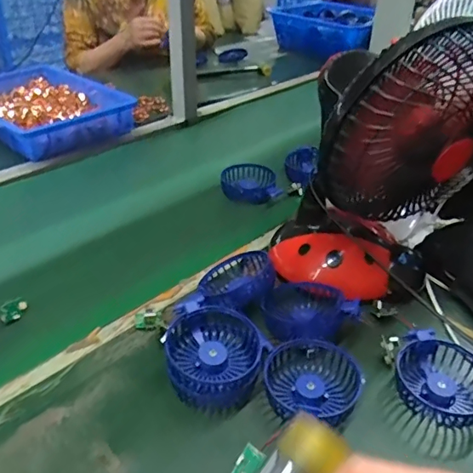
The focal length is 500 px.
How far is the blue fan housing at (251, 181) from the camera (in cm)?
83.0
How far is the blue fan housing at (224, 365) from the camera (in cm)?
49.4
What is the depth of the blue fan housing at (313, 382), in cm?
49.0
